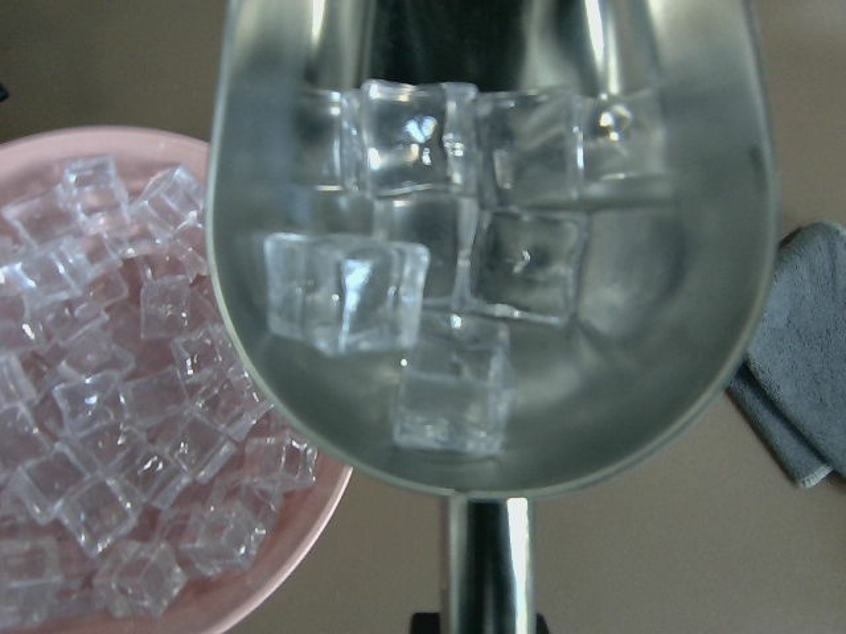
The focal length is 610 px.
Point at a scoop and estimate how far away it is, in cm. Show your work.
Position in the image: (612, 383)
Endpoints: (225, 316), (758, 316)
Span in the image = 758 - 225 = 533 px
Actual span ≈ 9.3 cm
Distance from the camera = focal length × actual span / span in the image = 610 × 9.3 / 533 = 10.6 cm
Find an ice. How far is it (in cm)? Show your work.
Position in the image: (345, 293)
Endpoints: (269, 294), (422, 294)
Span in the image = 422 - 269 = 153 px
Actual span ≈ 3.1 cm
Distance from the camera = focal length × actual span / span in the image = 610 × 3.1 / 153 = 12.4 cm
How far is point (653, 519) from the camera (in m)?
0.331
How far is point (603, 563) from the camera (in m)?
0.321
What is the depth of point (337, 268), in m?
0.119
